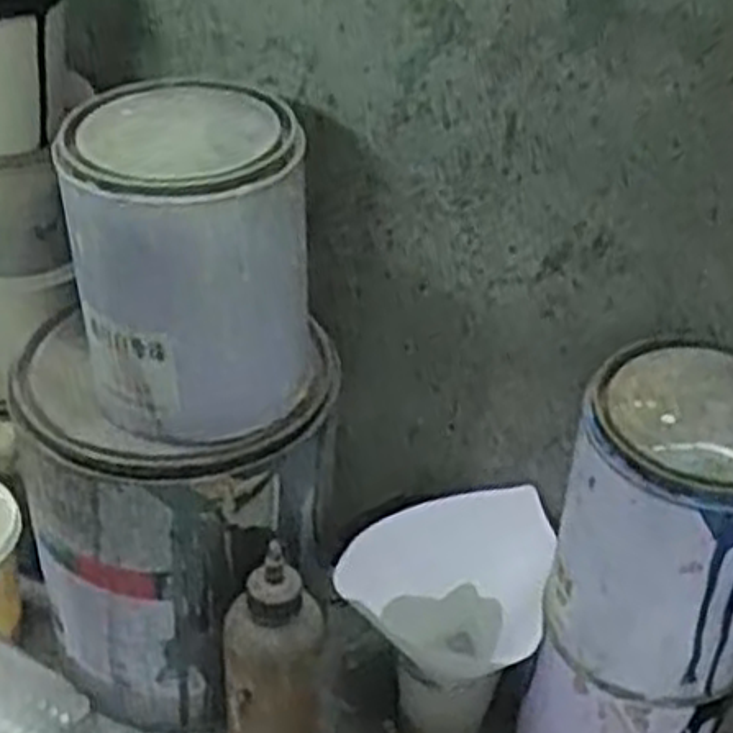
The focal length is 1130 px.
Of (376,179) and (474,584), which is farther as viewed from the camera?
(474,584)

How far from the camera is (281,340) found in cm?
53.3

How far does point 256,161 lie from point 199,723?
1.076 ft

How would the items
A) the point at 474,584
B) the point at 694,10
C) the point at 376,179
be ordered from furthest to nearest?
1. the point at 474,584
2. the point at 376,179
3. the point at 694,10

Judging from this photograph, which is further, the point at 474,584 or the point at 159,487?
the point at 474,584

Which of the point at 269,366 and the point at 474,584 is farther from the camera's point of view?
the point at 474,584

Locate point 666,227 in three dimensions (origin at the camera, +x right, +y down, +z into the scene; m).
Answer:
(0.136, -0.063, 0.508)

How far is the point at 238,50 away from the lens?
58.6 cm

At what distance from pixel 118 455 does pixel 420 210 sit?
19.0 centimetres

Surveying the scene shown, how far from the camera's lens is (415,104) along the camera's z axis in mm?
536

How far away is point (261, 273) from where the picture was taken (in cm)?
50.0

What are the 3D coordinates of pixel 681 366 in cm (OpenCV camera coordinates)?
(14.2, 0.0, 50.2)

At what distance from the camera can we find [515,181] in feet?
1.762

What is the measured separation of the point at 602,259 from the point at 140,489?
0.796 feet

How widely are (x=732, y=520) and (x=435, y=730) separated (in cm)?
26.1

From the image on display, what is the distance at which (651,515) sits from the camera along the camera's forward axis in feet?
1.482

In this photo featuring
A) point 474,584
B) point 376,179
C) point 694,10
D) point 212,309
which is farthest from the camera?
point 474,584

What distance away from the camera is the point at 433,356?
24.08 inches

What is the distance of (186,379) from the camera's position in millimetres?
518

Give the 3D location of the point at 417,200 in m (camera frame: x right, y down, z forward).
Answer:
(0.026, -0.083, 0.565)

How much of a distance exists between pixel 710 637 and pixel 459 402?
0.193m

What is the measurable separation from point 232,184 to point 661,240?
19.6 cm

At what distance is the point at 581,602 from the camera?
0.510 metres
